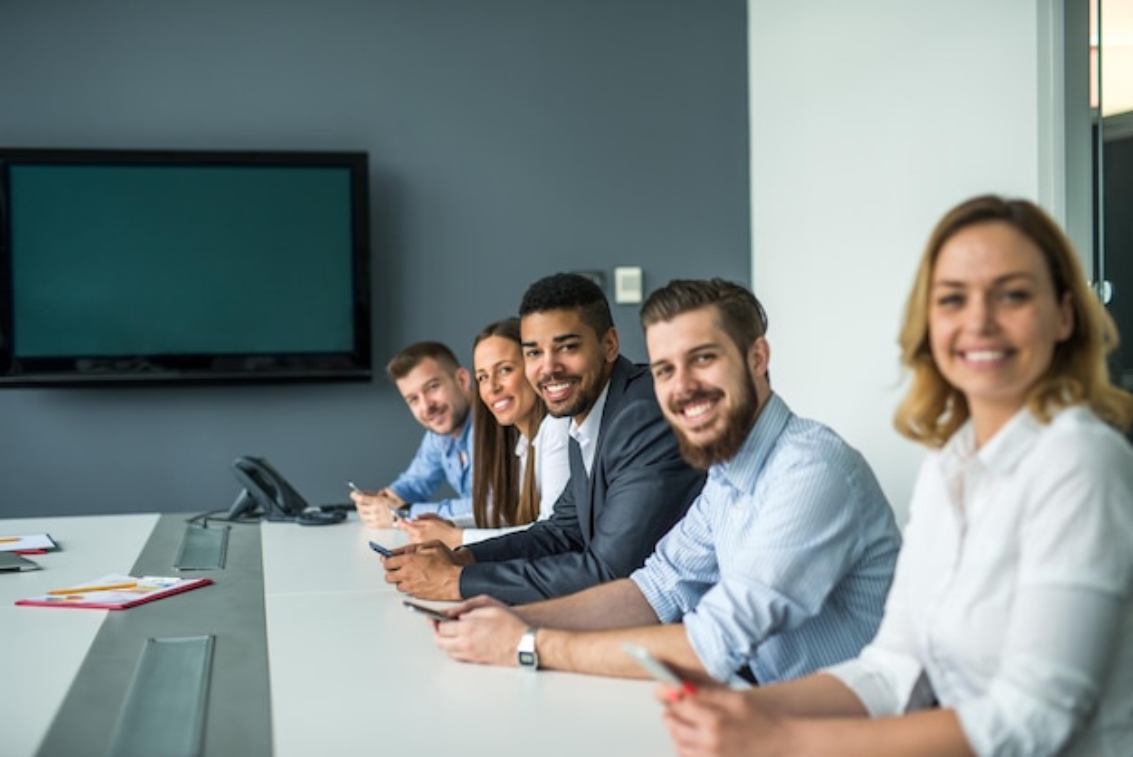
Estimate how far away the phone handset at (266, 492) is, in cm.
396.2
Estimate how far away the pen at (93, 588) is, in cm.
263.2
